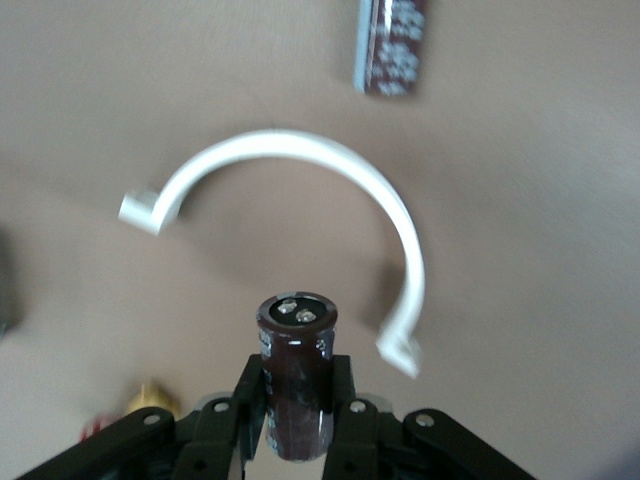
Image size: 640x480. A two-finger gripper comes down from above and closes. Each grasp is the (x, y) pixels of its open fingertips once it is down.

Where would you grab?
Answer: [[337, 185], [366, 136]]

